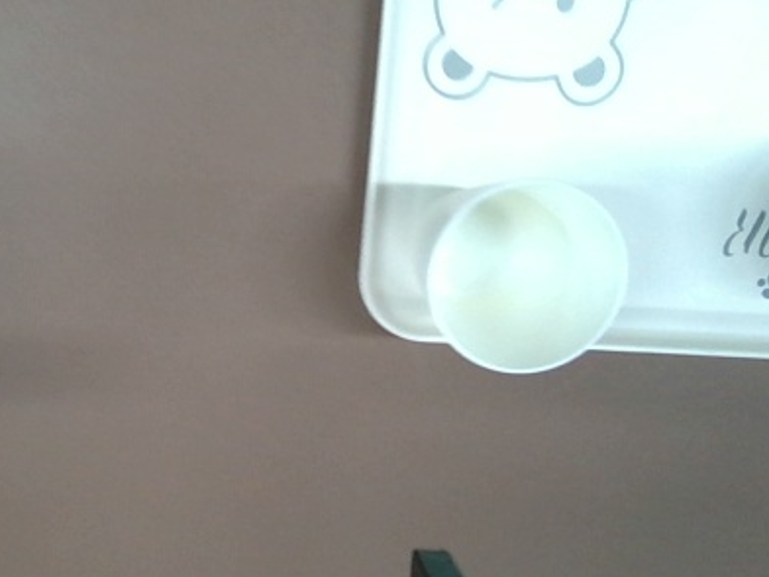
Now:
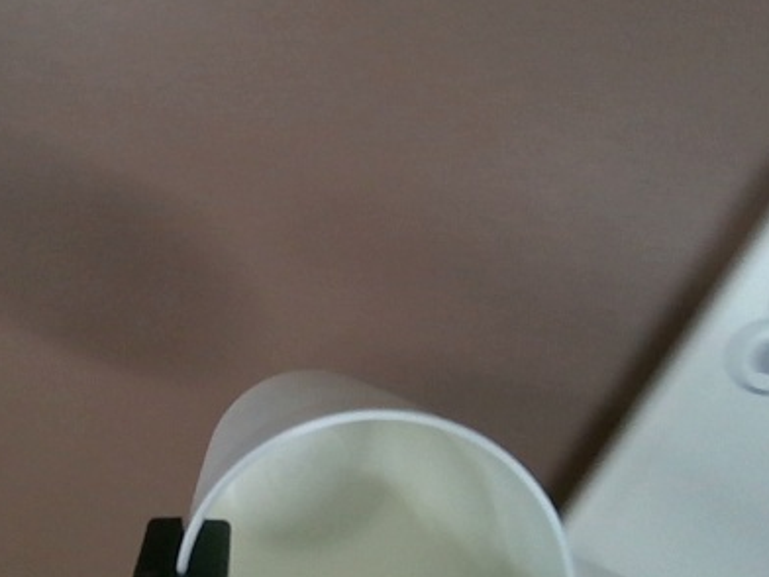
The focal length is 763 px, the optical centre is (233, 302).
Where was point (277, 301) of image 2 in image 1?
[61, 189]
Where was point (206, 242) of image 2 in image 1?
out of view
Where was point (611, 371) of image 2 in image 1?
[344, 131]
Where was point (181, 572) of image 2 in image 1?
on the gripper
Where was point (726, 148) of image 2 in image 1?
out of view
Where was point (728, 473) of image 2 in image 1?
[477, 172]
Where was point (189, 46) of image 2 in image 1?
out of view
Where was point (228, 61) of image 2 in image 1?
out of view
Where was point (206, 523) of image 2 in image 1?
on the gripper
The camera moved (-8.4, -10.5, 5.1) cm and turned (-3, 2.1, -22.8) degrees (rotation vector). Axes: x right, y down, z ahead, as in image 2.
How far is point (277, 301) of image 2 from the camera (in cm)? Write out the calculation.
Same point in image 1: (61, 189)
Lens distortion: small
Without the rotation = (61, 189) rotated by (3, -2.1, 22.8) degrees = (96, 83)
Parallax in y = 83 - 301 = -218 px
Pixels from centre = 83 - 302 = -219 px
Depth = (focal length × move down - pixels from centre × move ahead) / parallax = (763 × (-10.5) - (-219) × 5.1) / (-218) = (-8011.5 - (-1116.9)) / (-218) = -6894.6 / (-218) = 31.6 cm
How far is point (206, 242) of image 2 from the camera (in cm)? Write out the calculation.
Same point in image 1: out of view, so can't triangulate
Depth ≈ 31.3 cm
